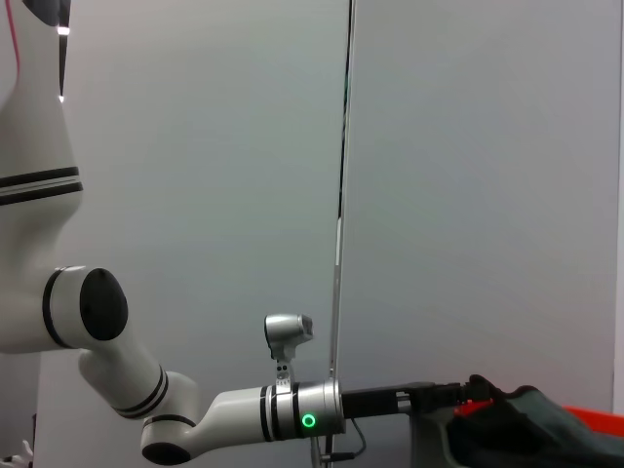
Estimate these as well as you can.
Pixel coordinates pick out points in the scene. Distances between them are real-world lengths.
distance from pixel <609, 212> to pixel <13, 448> is roughly 252 centimeters
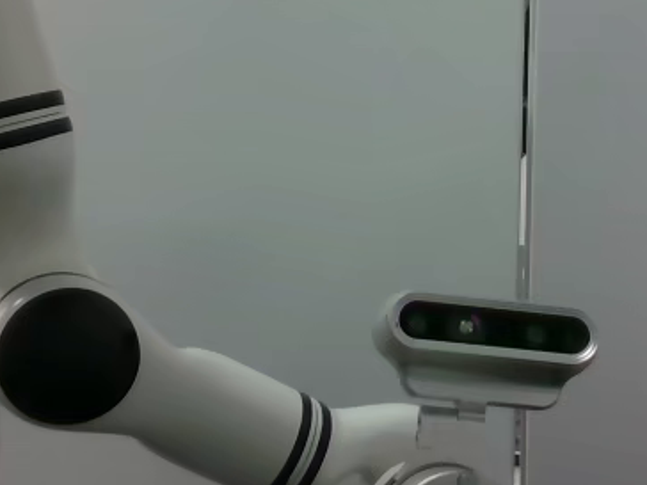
distance from pixel <223, 276> to pixel <464, 173> is roughly 19 centimeters
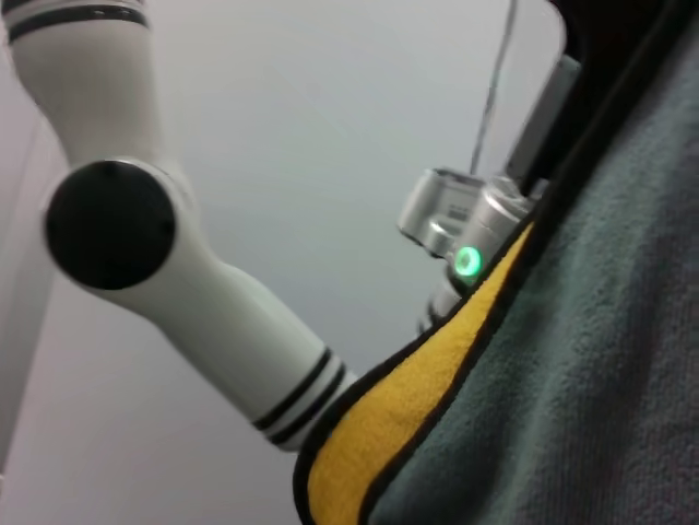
distance from pixel <367, 80> to pixel <226, 42> is roughly 15 centimeters
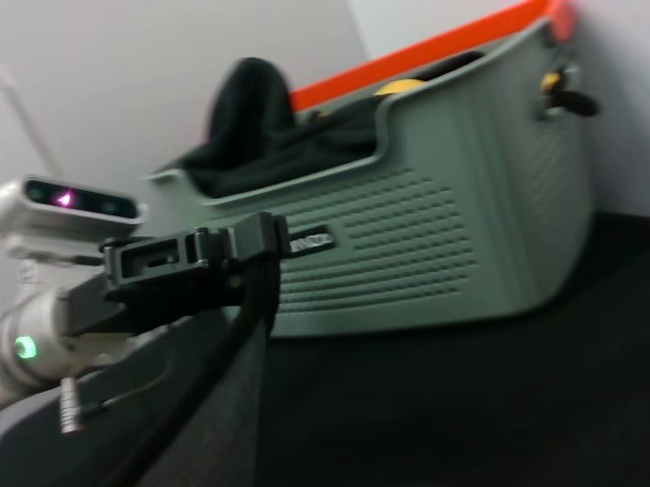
distance from pixel <372, 97> to pixel <346, 236> is roughly 11 centimeters
